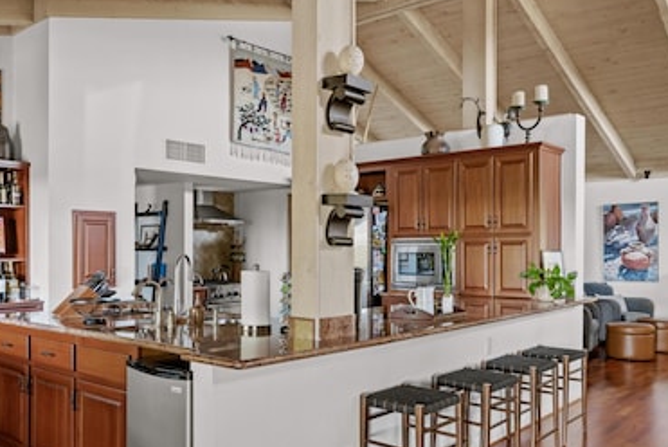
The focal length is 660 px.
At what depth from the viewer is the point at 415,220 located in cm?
661

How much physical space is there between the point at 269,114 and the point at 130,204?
2.23m

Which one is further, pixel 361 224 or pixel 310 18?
pixel 361 224

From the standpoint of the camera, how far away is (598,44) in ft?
26.8

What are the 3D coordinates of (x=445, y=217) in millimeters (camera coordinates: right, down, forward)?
(1042, -54, 6405)

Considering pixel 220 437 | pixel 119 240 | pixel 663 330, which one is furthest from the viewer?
pixel 663 330

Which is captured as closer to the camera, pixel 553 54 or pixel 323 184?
pixel 323 184

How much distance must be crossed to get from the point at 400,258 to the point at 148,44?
323 cm

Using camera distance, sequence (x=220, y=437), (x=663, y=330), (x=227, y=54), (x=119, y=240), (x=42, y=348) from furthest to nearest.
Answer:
(x=663, y=330) > (x=227, y=54) > (x=119, y=240) > (x=42, y=348) > (x=220, y=437)

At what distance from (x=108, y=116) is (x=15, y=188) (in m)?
1.07

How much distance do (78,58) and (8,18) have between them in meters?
0.64

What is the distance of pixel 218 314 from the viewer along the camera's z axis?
3.95 m

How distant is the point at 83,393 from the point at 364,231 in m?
4.23

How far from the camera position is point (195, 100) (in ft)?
22.2

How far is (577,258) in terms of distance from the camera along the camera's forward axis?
6.30 meters

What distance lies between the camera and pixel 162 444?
270 cm

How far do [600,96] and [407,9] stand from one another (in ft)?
10.3

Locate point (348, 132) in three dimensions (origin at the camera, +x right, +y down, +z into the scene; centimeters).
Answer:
(7, -49, 363)

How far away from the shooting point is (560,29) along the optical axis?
26.5ft

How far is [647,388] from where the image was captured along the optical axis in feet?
21.9

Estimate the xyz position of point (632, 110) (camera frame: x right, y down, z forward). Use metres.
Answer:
(3.98, -1.50, 9.36)

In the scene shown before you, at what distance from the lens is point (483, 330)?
436cm

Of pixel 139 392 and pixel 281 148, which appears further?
pixel 281 148
